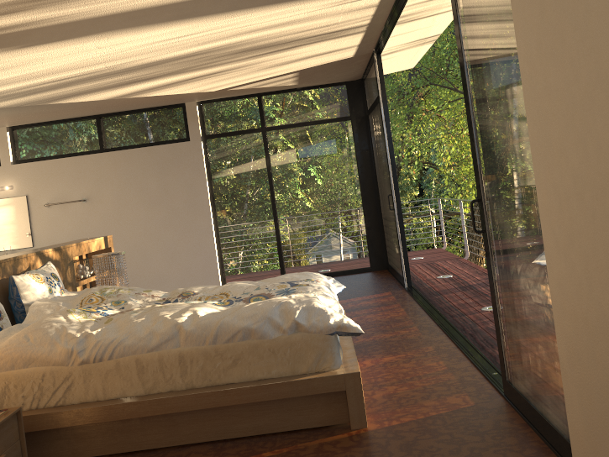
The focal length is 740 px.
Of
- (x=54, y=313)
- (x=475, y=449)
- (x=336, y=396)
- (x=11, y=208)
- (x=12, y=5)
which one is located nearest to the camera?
(x=475, y=449)

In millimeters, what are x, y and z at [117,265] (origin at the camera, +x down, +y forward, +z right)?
(292, 6033, -1513)

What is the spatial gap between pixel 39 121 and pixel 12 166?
2.67 ft

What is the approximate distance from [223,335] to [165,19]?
187cm

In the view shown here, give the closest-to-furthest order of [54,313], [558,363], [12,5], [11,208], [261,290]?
[558,363]
[12,5]
[54,313]
[261,290]
[11,208]

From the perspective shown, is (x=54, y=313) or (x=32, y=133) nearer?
(x=54, y=313)

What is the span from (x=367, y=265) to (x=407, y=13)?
13.6 ft

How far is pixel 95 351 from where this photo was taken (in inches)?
145

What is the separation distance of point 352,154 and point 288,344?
6.17 meters

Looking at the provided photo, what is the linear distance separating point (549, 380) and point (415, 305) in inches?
150

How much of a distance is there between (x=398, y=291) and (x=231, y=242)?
9.27 ft

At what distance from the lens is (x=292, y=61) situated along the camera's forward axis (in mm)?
6841

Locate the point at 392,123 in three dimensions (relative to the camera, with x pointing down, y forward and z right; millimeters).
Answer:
(-2101, 14685, 1758)

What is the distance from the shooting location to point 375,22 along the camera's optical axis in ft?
20.1

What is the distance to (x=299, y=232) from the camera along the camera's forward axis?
9648mm

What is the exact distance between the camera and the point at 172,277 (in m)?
9.59

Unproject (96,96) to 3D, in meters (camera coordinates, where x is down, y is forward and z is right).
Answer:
(-1.04, 5.82, -1.64)

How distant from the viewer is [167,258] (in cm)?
957

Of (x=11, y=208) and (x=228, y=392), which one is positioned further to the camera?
(x=11, y=208)

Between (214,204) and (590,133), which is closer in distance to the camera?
(590,133)

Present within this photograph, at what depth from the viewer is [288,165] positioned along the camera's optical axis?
31.5 ft

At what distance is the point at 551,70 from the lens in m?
2.26

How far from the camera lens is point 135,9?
3.90 meters
